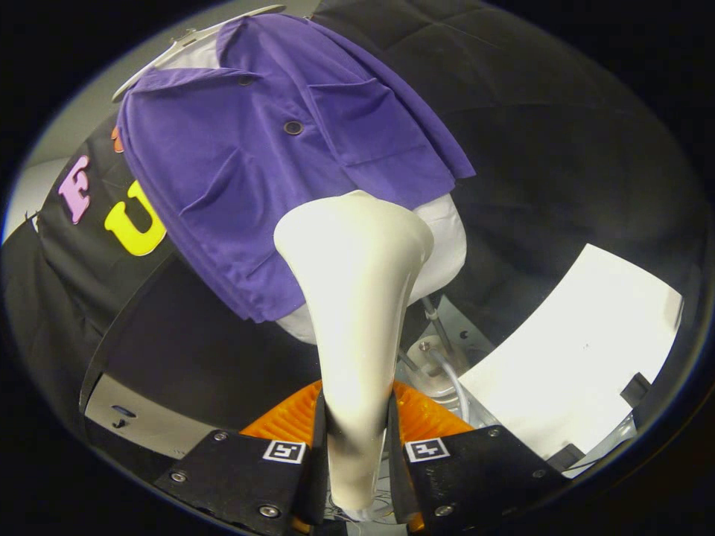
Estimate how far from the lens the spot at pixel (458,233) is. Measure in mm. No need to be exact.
320 mm.
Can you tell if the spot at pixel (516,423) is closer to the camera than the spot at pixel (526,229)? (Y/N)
Y.
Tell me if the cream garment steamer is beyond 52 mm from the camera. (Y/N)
Y.
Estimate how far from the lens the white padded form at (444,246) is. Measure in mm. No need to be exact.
318 mm.
